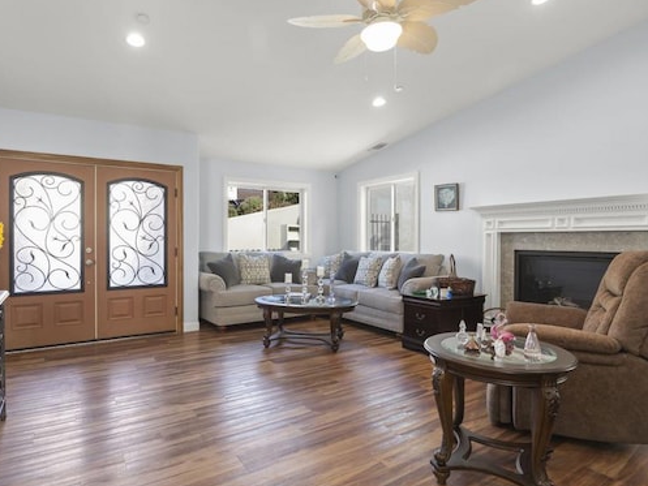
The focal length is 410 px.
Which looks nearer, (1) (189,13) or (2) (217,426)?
(2) (217,426)

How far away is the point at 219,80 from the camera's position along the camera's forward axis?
13.1ft

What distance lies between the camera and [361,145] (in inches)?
244

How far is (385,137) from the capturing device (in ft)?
19.6

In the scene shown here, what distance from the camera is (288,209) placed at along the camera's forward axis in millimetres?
6998

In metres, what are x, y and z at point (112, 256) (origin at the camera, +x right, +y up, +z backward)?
(-2.47, -0.15, -4.66)

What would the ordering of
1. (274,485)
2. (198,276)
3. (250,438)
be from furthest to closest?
(198,276)
(250,438)
(274,485)

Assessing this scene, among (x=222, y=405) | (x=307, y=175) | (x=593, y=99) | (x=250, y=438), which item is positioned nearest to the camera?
(x=250, y=438)

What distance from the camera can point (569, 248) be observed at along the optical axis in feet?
14.4

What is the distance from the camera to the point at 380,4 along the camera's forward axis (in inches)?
86.6

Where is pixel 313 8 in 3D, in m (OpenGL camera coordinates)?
(-0.09, 1.81, -3.19)

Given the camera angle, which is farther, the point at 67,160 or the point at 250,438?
the point at 67,160

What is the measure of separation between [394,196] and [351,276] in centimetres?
143

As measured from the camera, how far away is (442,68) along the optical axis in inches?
167

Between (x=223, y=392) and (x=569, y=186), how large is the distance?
3893 mm

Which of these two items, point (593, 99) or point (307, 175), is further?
point (307, 175)

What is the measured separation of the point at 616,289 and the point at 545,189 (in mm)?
2187

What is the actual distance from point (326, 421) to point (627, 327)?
182 centimetres

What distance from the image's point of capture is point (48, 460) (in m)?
2.13

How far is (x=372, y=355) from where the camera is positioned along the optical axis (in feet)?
14.1

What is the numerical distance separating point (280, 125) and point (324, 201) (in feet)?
7.45

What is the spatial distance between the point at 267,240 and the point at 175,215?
1.99m

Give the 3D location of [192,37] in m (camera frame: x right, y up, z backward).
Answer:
(-1.10, 1.71, -3.34)
